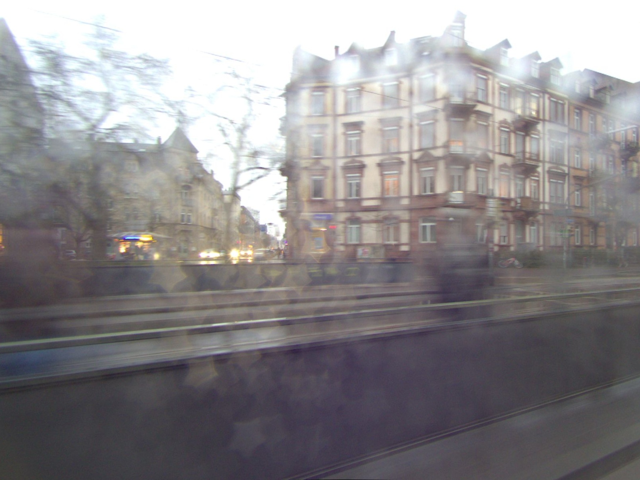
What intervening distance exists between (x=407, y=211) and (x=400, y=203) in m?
0.92

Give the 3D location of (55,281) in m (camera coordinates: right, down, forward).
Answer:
(-1.19, 0.18, 1.87)

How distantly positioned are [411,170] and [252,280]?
22854 mm

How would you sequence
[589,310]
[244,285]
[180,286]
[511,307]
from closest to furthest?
[511,307] → [589,310] → [180,286] → [244,285]

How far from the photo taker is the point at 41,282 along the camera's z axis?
1813mm

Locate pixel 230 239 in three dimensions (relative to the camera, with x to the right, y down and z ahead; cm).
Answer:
(-470, -6, 2122)

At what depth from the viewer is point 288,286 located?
12.7 metres

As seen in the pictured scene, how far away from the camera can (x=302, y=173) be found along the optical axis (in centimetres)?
3513

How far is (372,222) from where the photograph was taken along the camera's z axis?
3328 cm

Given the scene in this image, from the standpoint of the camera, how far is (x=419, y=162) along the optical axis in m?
31.3

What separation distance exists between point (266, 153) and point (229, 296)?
11.7 metres

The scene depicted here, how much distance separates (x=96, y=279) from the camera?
195cm

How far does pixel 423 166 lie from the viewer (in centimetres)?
3107

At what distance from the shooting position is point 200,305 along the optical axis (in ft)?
31.0

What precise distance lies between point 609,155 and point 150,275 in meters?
47.4

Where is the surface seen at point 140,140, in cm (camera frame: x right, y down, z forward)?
(-874, -468, 1997)

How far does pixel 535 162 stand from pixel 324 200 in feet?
63.5

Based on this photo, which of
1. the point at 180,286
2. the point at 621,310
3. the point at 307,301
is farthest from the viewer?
the point at 180,286

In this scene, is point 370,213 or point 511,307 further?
point 370,213

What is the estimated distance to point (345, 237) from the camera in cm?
3429

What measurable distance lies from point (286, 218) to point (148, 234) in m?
19.1

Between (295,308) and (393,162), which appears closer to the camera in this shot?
(295,308)

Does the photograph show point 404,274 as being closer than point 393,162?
Yes
